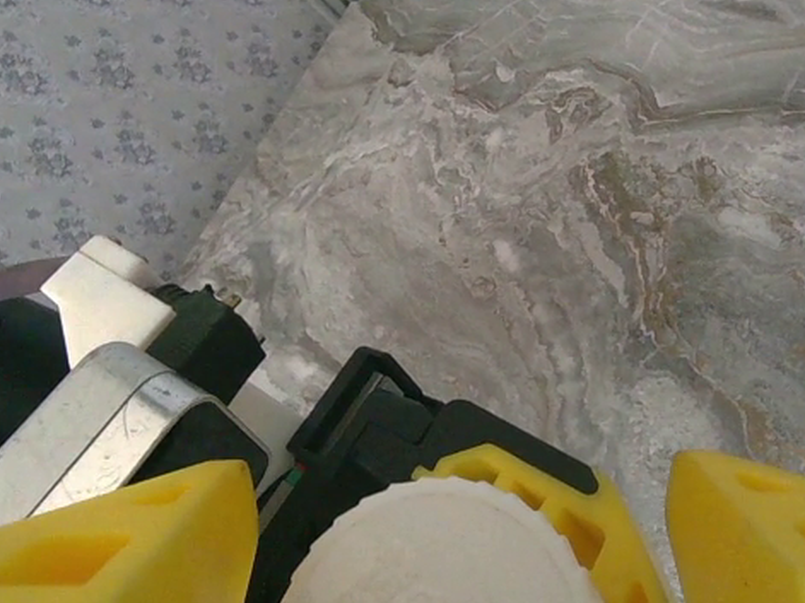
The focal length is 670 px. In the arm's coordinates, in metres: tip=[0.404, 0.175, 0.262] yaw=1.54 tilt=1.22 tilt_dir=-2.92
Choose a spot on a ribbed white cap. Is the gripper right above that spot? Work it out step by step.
Ribbed white cap: pixel (443, 567)
Spot straight below the gripper: (461, 487)
Offset right in the picture ~ 0.001 m
Offset up in the picture ~ -0.012 m
Picture right, in the arm's axes = (cos(yaw), sin(yaw)) = (cos(1.54), sin(1.54)) = (0.031, 1.000)
Picture up, in the arm's axes = (-sin(yaw), cos(yaw)) = (-1.000, 0.031)
Move = offset right * picture right + offset up * picture up = 0.001 * (0.031, 1.000) + (-0.012) * (-1.000, 0.031) = (0.012, 0.001) m
Goal = tip + move = (0.404, 0.175) + (0.012, 0.001) = (0.416, 0.176) m
Length of the move = sqrt(0.012**2 + 0.001**2) = 0.012 m
Lined up (within 0.02 m)? 0.012 < 0.02, so yes
